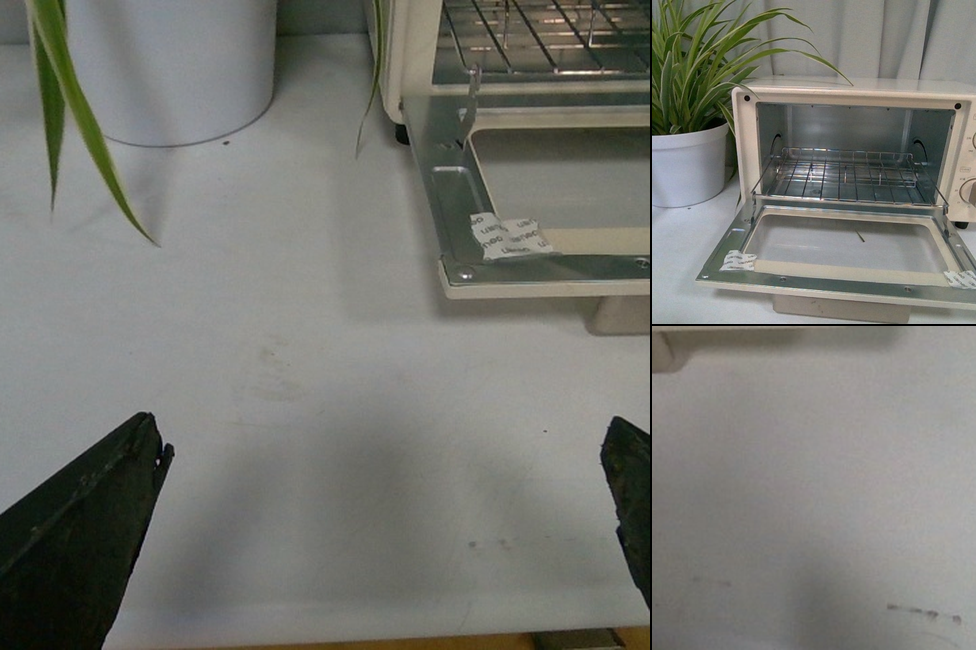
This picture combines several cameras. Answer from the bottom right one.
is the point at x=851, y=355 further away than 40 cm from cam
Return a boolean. false
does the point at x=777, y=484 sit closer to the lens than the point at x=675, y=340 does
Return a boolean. true
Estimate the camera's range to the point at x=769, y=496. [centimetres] 23.5 cm
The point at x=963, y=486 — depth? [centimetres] 22.6 cm
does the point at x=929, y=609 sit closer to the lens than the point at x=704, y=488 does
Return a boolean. true
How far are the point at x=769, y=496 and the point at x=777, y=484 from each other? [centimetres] 0.5 cm
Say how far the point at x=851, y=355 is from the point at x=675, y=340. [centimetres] 7.8 cm
